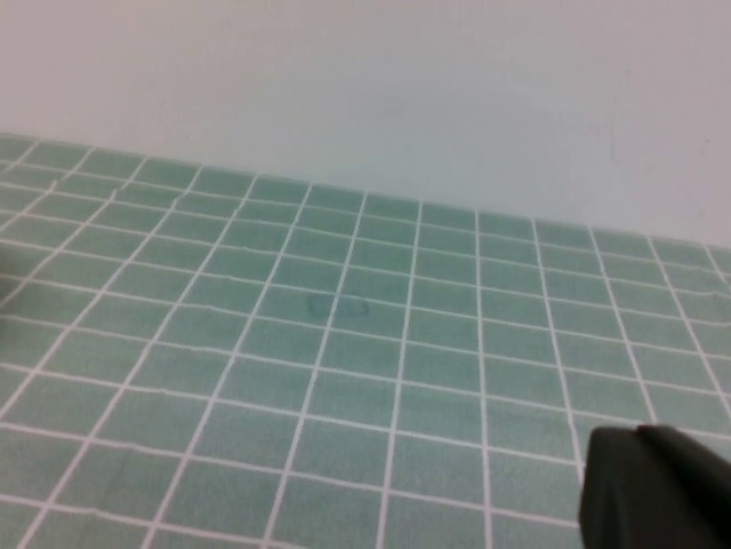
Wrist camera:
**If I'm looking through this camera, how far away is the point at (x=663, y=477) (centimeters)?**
9.3 centimeters.

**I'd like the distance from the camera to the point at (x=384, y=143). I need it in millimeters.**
579 millimeters.

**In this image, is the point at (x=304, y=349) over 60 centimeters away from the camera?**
No.

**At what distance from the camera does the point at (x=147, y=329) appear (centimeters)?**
41.7 centimeters.

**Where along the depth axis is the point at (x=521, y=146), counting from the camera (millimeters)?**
571 millimeters.

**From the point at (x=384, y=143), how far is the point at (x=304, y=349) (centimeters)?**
23.4 centimeters.

